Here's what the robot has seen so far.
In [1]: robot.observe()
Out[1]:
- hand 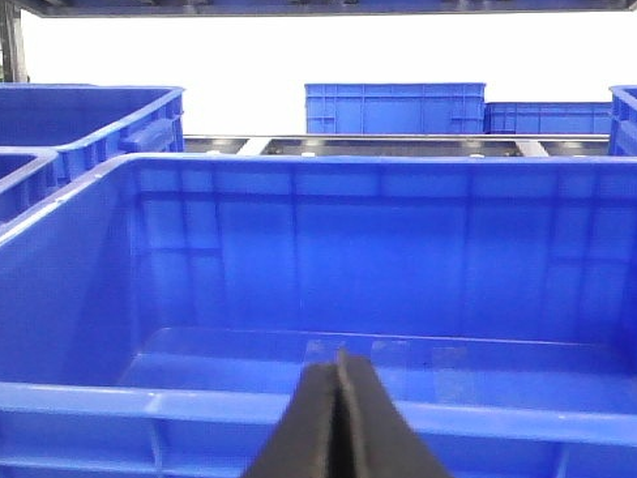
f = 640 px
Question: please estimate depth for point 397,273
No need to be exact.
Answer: 53 cm.

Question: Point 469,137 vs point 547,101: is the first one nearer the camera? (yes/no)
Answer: Yes.

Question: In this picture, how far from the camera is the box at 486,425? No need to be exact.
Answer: 21 cm.

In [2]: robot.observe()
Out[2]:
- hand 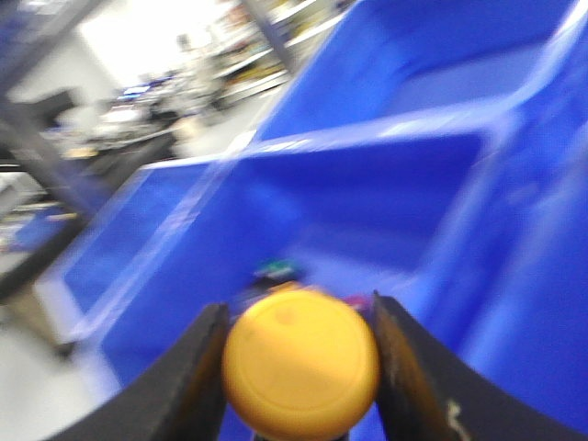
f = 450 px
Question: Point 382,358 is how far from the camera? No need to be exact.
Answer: 10 cm.

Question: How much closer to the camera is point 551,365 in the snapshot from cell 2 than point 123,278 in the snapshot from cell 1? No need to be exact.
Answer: 28 cm.

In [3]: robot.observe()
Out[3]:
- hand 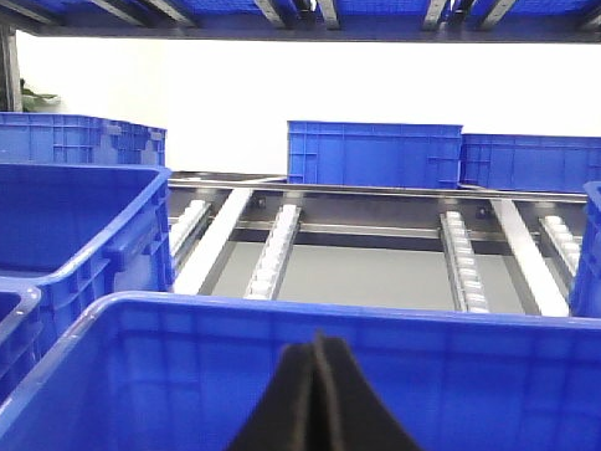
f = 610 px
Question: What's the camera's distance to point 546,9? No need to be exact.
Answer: 189 cm.

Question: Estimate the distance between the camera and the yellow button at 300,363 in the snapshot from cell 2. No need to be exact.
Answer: 11 cm.

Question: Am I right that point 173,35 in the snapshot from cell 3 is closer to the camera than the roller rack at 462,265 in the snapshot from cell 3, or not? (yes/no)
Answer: No.

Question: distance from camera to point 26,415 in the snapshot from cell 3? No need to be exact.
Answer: 39 cm.

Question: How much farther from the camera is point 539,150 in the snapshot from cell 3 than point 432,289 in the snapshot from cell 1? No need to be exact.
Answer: 125 cm.

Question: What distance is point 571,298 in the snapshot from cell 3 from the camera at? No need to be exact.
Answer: 77 cm.

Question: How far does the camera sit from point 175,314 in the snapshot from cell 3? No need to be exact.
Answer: 50 cm.

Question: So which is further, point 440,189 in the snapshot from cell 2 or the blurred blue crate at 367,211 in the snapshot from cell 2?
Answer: The blurred blue crate at 367,211 in the snapshot from cell 2.

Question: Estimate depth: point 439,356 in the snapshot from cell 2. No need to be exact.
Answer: 8 cm.

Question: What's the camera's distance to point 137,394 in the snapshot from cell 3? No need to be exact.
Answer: 53 cm.

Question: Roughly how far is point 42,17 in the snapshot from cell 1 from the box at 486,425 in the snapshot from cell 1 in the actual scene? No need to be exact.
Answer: 234 cm.

